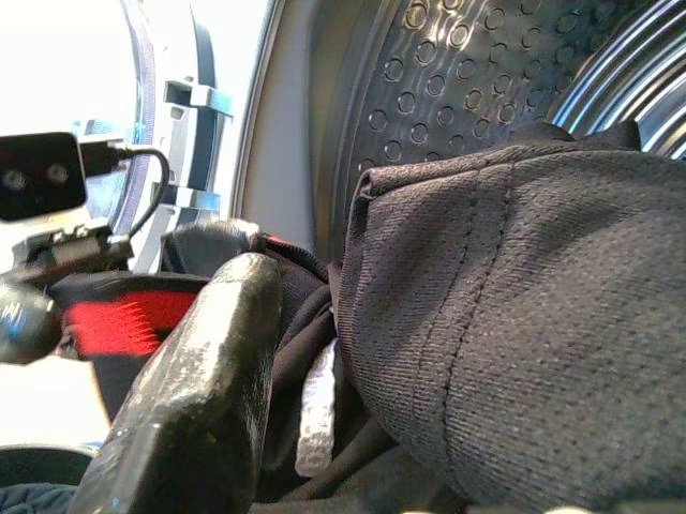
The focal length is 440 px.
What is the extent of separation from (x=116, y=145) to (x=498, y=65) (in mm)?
417

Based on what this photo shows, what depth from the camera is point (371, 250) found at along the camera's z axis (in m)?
0.082

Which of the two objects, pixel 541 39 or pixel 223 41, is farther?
pixel 541 39

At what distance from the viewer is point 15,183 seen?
18.1 cm

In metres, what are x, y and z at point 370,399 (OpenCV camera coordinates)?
(0.005, 0.028, 0.081)

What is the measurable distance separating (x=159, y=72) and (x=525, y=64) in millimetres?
395

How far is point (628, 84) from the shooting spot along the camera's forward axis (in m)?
0.498

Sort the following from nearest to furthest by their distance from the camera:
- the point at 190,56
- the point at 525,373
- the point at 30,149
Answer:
1. the point at 525,373
2. the point at 30,149
3. the point at 190,56

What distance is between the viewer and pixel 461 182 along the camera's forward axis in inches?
2.98

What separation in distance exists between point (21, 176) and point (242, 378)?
7.09 inches

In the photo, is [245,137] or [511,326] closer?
[511,326]

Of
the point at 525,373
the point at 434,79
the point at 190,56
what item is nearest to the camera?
the point at 525,373

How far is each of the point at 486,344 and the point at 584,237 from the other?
2.2 cm

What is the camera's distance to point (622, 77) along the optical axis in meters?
0.498

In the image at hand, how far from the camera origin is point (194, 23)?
309 millimetres

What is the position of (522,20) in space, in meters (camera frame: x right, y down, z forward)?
(0.191, -0.245, 0.457)

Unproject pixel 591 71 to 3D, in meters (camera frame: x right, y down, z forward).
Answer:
(0.293, -0.212, 0.505)

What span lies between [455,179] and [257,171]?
0.892 ft

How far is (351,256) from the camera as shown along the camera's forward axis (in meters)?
0.088

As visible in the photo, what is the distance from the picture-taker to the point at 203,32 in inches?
12.15

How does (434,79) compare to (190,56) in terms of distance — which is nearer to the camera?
(190,56)

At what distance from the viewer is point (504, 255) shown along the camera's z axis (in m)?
0.069

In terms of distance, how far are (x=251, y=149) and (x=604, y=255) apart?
291mm
